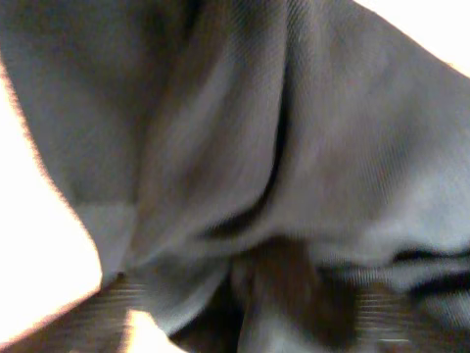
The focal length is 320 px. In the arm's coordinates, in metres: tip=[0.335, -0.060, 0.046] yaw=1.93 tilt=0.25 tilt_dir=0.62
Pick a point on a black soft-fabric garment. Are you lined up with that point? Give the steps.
Black soft-fabric garment: at (311, 189)
Going straight down, the gripper lands at: (246, 239)
Offset right in the picture: about 0.022 m
Offset up in the picture: about 0.017 m
Picture right, in the arm's axes = (cos(yaw), sin(yaw)) = (cos(1.93), sin(1.93)) = (-0.352, 0.936)
Picture up, in the arm's axes = (-sin(yaw), cos(yaw)) = (-0.936, -0.352)
Move = offset right * picture right + offset up * picture up = 0.022 * (-0.352, 0.936) + 0.017 * (-0.936, -0.352) = (-0.024, 0.015) m
Goal = tip + move = (0.335, -0.060) + (-0.024, 0.015) = (0.311, -0.045) m
Length of the move = sqrt((-0.024)^2 + 0.015^2) = 0.028 m
Lined up (within 0.02 m)? 0.028 >= 0.02, so no
